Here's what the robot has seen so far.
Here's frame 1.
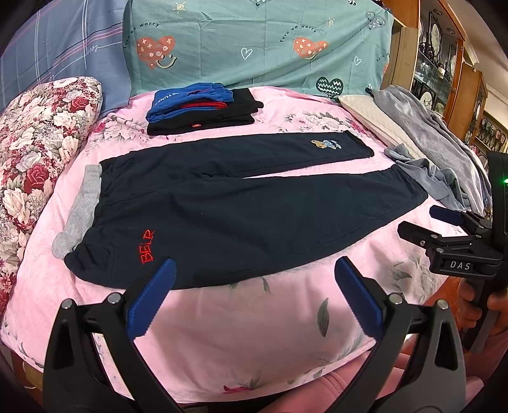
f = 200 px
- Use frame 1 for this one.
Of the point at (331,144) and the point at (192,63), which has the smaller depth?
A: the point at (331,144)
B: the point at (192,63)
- A
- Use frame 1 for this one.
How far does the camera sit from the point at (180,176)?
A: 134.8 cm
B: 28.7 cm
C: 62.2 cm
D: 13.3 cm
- B
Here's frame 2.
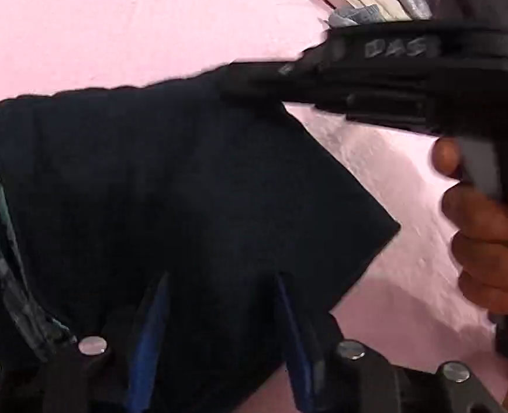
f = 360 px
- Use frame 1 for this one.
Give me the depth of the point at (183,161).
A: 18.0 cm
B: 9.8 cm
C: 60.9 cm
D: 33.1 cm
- D
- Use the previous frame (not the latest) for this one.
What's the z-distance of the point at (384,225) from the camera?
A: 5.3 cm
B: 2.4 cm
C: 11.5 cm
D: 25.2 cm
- D
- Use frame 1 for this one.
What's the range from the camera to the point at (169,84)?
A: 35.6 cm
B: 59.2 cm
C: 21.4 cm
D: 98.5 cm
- B
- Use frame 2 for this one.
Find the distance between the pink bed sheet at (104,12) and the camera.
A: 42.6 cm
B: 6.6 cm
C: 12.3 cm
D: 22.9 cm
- D
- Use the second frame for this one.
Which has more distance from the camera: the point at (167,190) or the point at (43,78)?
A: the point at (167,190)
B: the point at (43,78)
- B
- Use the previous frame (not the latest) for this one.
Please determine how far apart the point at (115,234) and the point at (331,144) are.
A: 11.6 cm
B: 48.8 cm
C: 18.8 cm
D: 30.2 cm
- B
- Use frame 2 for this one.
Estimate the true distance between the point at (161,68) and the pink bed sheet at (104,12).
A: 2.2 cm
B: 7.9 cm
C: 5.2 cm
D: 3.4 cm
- B
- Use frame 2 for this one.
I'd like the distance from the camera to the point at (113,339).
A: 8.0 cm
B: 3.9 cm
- A
